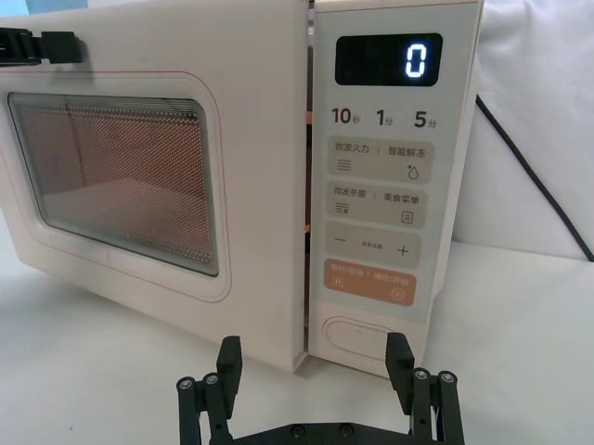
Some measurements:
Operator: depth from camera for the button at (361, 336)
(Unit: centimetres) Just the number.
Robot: 25
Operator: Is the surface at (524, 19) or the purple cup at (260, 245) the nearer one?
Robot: not found
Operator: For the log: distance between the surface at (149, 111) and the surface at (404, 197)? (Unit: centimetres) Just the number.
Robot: 16
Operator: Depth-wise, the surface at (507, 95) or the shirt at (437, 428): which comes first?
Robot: no shirt visible
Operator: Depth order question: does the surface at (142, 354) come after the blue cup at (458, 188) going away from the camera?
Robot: no blue cup visible
